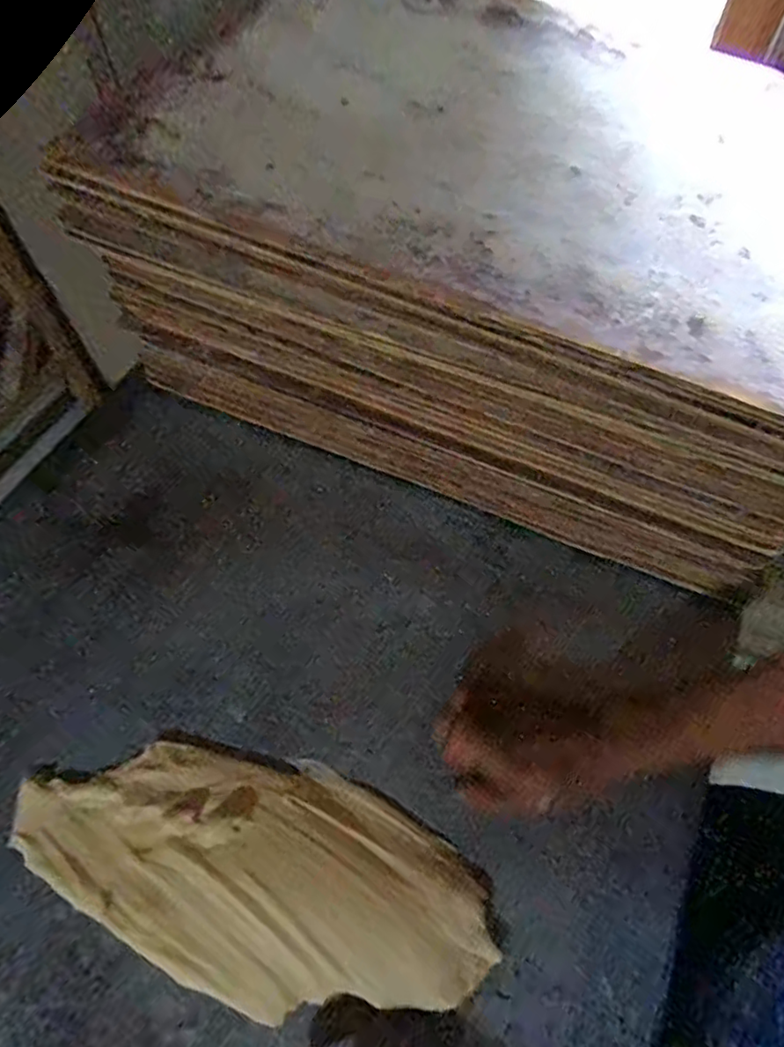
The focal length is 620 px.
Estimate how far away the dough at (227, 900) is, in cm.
40.6
